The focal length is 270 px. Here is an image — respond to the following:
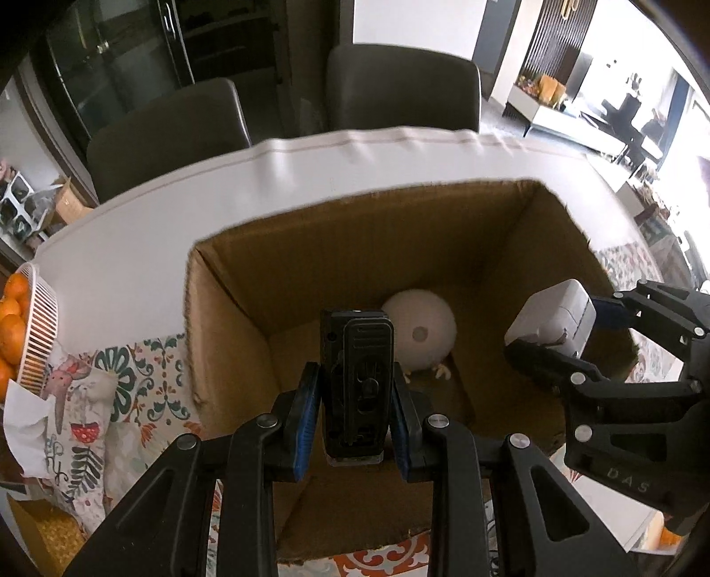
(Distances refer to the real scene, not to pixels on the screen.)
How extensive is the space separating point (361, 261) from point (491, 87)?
3113 millimetres

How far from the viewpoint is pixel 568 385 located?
0.080 meters

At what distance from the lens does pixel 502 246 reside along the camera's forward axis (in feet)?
0.712

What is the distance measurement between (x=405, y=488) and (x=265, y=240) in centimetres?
16.0

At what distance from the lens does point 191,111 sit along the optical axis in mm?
321

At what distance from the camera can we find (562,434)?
0.095 metres

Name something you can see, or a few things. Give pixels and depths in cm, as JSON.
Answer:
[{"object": "white round toy", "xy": [422, 329], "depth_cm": 21.4}, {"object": "open cardboard box", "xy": [231, 355], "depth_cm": 13.7}]

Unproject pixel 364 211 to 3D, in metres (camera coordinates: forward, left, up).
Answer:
(0.132, -0.006, 0.045)

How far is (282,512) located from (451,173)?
0.437m

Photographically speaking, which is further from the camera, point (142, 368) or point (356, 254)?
point (142, 368)

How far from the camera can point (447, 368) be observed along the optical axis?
238 mm

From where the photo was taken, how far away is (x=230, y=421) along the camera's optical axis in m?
0.104

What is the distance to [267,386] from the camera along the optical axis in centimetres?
19.0

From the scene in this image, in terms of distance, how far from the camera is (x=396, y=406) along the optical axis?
0.088 m

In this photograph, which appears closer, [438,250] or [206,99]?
[438,250]

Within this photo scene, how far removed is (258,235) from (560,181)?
0.577 metres

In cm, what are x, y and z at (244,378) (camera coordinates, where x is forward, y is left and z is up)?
(14.5, 6.2, -4.4)

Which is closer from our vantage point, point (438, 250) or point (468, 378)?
point (438, 250)
